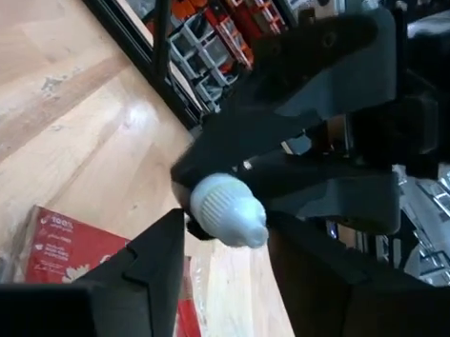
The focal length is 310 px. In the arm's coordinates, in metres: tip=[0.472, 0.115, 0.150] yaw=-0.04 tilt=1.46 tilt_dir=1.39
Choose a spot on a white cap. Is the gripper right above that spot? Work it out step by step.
White cap: at (228, 212)
Spot straight below the gripper: (224, 219)
Gap right in the picture ≈ -0.015 m
Gap up in the picture ≈ -0.020 m, ignoring height (the point only appears above the landing spot because of the viewpoint)
Picture right, in the arm's axes = (cos(yaw), sin(yaw)) = (cos(-0.04), sin(-0.04)) = (0.999, -0.040)
Picture up, in the arm's axes = (-sin(yaw), cos(yaw)) = (0.040, 0.999)
Move = gap right × picture right + gap up × picture up = -0.015 × (0.999, -0.040) + (-0.020) × (0.040, 0.999) = (-0.016, -0.019) m
Goal = tip + move = (0.472, 0.115) + (-0.016, -0.019) = (0.456, 0.096) m
Length of the move = √((-0.016)² + (-0.019)²) = 0.025 m
Lined up (within 0.02 m)? 0.025 ≥ 0.02, so no
